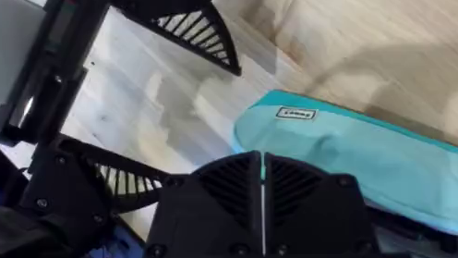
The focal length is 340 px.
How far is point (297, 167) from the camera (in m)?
0.157
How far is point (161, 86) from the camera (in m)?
0.380
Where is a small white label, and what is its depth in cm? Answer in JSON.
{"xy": [288, 112], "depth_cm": 29.4}
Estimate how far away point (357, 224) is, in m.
0.122
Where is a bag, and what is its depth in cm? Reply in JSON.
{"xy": [449, 208], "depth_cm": 22.7}
